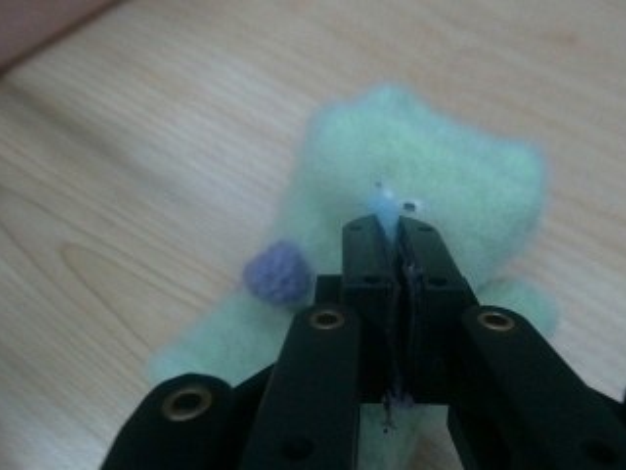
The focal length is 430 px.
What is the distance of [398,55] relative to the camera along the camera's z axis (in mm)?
200

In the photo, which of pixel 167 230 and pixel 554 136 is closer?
pixel 167 230

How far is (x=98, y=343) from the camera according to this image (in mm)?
137

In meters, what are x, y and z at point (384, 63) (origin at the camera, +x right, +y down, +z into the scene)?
(0.034, -0.080, 0.197)

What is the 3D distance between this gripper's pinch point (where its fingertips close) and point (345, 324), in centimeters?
4.5

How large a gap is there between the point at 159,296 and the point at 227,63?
0.363ft

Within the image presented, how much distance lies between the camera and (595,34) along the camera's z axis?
0.693ft

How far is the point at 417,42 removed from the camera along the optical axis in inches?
8.04

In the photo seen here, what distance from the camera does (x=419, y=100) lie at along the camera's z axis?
184mm

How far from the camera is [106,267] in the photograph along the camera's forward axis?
0.488 feet

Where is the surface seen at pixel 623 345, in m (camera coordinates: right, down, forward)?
(0.106, 0.038, 0.136)

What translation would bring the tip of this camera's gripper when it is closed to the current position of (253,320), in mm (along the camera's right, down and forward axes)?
(-34, 18, 11)

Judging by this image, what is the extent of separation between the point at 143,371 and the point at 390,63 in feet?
0.54

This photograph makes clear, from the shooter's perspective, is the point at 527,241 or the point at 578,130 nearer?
the point at 527,241

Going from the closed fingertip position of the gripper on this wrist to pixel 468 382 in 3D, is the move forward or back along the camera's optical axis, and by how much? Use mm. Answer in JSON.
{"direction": "back", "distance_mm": 46}

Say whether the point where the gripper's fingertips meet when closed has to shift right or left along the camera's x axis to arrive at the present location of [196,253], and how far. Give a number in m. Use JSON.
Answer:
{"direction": "left", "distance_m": 0.057}

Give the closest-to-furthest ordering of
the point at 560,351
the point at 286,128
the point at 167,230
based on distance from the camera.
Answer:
the point at 560,351 → the point at 167,230 → the point at 286,128

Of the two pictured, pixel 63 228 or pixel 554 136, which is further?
pixel 554 136

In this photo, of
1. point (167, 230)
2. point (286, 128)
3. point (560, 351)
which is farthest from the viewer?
point (286, 128)

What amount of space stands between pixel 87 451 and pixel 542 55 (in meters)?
0.24

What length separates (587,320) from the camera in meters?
0.14

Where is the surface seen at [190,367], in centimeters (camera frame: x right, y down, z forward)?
(-3.3, 3.6, 11.8)

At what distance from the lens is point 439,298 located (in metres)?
0.07

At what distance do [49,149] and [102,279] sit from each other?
62mm

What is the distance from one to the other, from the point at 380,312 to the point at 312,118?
12.2 centimetres

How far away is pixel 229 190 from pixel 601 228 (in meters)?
0.14

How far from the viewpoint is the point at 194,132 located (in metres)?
0.18
